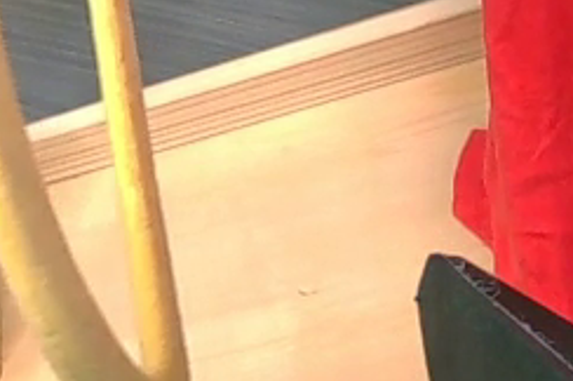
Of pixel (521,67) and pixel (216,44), pixel (216,44) is lower.
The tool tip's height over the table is 34.4 centimetres.
